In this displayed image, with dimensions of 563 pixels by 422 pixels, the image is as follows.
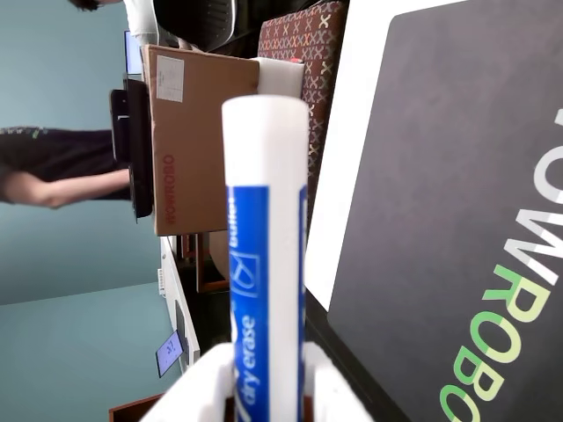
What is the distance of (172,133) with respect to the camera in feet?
2.12

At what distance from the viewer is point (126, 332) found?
2706 mm

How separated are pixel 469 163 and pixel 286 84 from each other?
20.71 inches

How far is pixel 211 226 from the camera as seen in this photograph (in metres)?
0.82

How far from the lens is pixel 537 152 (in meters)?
0.21

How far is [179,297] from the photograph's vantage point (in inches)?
80.02

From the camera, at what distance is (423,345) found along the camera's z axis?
0.31 meters

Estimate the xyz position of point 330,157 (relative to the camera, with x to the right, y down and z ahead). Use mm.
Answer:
(71, -80, 427)

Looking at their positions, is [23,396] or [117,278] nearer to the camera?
[23,396]

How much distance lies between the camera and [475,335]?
10.21 inches

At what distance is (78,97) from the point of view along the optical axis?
243.8 cm

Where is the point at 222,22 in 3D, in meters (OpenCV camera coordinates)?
(-0.253, -0.847, 1.345)

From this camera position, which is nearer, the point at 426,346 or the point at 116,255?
the point at 426,346

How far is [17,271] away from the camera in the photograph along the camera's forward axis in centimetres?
281.0

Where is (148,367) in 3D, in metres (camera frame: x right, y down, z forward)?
(-1.030, 1.198, 2.399)

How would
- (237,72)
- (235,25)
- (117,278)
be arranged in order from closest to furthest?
(237,72)
(235,25)
(117,278)

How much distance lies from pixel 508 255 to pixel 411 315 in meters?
0.12

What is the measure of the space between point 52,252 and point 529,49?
3525 mm

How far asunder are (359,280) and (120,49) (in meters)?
2.81

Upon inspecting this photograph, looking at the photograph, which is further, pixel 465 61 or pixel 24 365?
pixel 24 365

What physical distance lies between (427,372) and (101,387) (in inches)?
104.33

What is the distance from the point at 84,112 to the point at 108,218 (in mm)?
962

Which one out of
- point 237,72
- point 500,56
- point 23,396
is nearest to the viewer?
point 500,56
